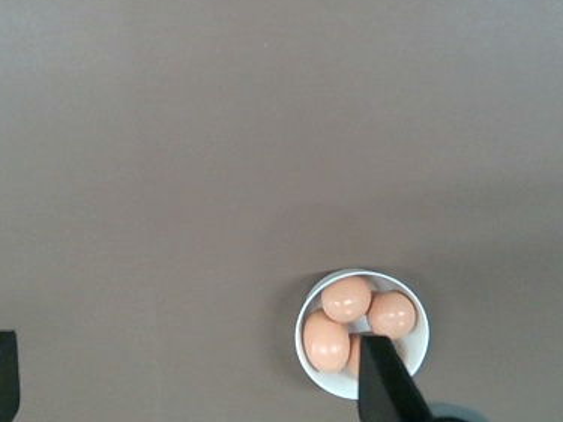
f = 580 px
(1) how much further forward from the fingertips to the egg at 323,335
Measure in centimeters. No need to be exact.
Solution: 33
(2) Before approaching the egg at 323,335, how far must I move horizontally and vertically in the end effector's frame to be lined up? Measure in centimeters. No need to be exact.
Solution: right by 9, down by 16
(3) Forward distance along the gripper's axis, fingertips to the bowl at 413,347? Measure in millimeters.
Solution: 334
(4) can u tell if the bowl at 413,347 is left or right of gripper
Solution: right
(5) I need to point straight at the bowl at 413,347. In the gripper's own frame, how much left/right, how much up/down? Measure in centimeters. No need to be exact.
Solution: right by 18, down by 17
